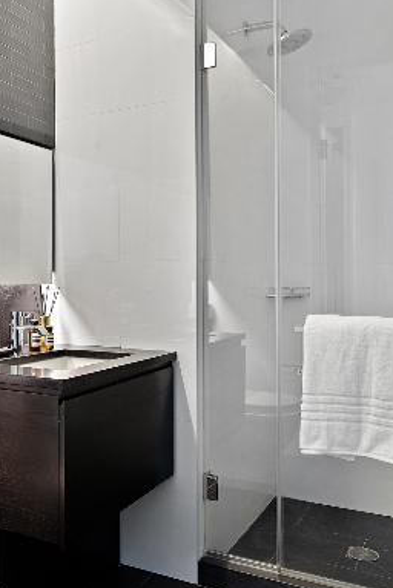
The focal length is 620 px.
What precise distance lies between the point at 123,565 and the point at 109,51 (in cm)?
207

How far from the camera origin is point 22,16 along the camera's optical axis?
99.0 inches

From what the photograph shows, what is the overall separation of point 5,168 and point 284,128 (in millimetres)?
1099

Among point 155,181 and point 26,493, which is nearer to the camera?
point 26,493

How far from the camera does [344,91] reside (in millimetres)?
2174

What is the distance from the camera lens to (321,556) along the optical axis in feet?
7.32

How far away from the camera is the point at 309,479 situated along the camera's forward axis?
2.28 meters

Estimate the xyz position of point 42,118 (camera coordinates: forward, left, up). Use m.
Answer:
(2.62, 0.67, 0.75)

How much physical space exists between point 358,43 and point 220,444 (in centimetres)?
152

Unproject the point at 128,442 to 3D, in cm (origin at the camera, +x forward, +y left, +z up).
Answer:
(207, 23, -50)

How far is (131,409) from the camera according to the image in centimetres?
209

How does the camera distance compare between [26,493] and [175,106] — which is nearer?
[26,493]

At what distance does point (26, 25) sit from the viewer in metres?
2.54

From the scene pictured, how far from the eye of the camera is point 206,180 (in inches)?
94.5

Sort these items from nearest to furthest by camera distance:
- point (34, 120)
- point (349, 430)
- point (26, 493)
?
point (26, 493)
point (349, 430)
point (34, 120)

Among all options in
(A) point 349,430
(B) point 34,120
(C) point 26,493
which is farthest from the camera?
(B) point 34,120

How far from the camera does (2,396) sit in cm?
186

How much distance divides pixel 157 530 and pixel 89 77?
72.8 inches

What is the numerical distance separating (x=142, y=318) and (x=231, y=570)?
0.98 m

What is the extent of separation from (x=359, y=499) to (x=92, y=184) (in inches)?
62.0

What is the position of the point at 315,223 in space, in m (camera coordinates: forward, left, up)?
(2.24, -0.41, 0.25)

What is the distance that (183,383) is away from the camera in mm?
2374

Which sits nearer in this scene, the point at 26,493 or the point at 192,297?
the point at 26,493
